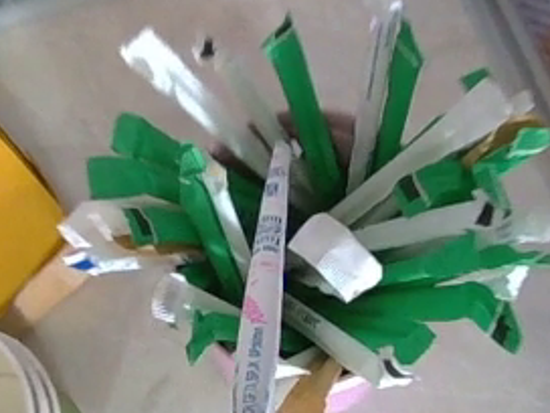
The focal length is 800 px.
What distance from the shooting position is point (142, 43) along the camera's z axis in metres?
0.254

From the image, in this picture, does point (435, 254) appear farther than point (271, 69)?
No

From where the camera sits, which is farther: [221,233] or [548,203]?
[548,203]

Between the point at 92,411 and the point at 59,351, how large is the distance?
0.038m

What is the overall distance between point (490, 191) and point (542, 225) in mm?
18

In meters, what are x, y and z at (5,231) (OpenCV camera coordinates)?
(-0.144, 0.013, 0.418)

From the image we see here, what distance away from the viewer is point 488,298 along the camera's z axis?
242mm

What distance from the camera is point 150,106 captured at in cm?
49.4

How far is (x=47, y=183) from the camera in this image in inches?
18.36

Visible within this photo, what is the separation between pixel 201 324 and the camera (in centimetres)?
24.8

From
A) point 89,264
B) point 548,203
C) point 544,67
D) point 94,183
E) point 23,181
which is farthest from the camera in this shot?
point 544,67

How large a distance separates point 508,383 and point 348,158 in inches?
7.43

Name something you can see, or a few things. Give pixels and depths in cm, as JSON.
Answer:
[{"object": "wrapped straw", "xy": [255, 298], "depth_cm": 10.5}]

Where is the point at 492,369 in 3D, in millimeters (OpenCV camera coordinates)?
(117, 87, 435)

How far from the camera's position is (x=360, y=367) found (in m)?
0.255

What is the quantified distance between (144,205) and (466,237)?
0.320 feet

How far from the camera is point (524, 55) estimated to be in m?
0.534

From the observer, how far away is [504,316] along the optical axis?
23.9 cm
